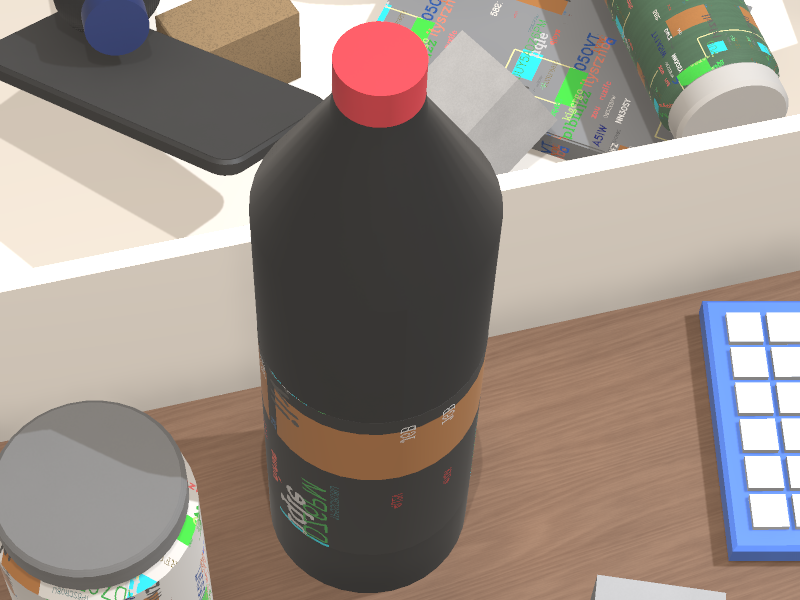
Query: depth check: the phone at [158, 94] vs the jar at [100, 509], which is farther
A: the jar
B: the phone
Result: B
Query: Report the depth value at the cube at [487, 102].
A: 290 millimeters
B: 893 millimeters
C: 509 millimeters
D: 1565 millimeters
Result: B
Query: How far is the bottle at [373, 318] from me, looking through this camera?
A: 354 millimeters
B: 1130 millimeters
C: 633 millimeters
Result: C
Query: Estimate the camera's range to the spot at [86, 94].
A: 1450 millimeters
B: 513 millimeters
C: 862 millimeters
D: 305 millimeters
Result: C
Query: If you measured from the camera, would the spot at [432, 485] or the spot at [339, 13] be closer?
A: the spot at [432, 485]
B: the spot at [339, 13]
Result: A
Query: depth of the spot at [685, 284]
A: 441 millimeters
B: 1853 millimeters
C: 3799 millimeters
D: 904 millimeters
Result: D
